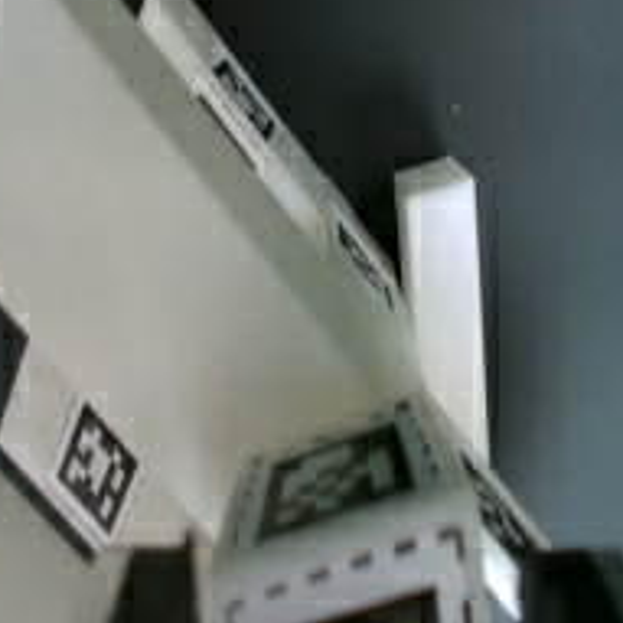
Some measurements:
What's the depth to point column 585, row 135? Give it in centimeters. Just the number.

17.7

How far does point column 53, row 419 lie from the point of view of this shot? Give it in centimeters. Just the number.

16.2

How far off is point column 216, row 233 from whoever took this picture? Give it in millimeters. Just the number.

83

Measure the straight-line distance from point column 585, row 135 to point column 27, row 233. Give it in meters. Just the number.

0.171

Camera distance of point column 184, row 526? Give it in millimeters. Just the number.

170

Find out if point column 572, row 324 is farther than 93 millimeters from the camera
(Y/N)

Y

